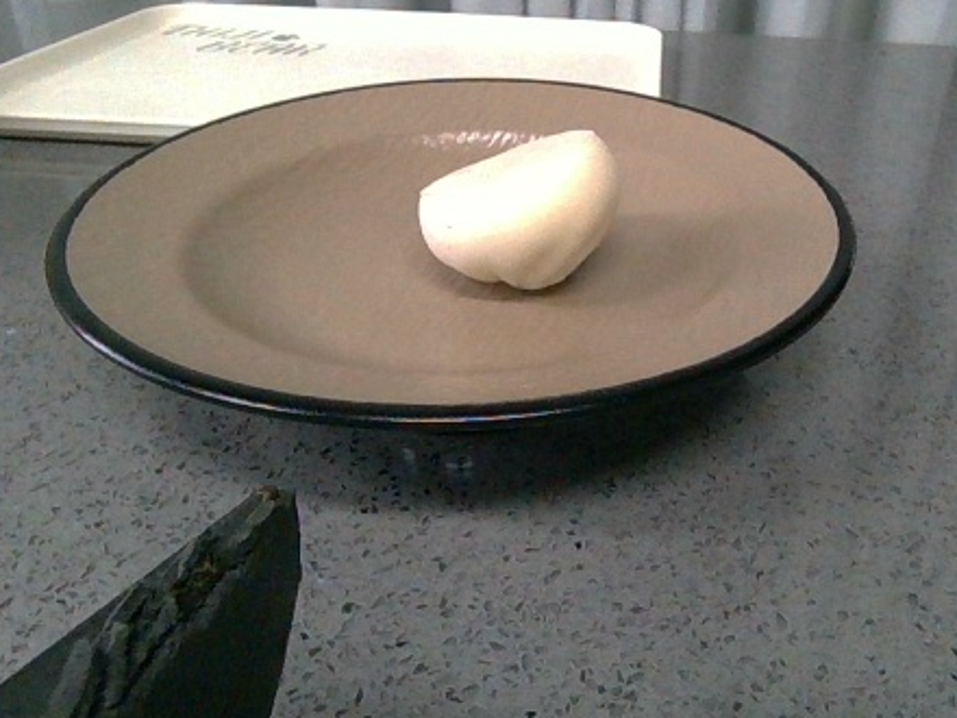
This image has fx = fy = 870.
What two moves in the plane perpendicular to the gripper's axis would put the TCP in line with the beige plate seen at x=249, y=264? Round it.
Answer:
10 centimetres to the left, then 5 centimetres down.
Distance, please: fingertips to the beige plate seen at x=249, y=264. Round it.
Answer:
~20 centimetres.
